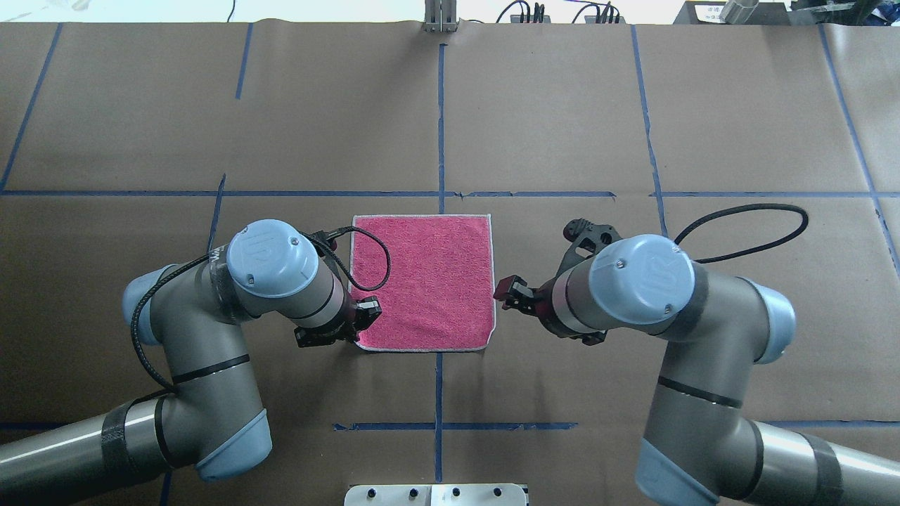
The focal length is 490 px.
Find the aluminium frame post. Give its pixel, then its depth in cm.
(440, 16), 99.2 cm
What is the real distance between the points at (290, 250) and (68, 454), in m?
0.28
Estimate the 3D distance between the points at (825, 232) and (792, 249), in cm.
7.9
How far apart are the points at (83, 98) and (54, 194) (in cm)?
21.3
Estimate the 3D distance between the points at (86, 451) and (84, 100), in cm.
79.9
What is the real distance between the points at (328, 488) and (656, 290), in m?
0.57
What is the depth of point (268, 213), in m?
0.89
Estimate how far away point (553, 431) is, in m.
0.75
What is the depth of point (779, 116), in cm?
96.9
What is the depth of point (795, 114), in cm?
96.9
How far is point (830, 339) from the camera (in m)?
0.81
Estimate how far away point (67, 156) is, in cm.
91.1
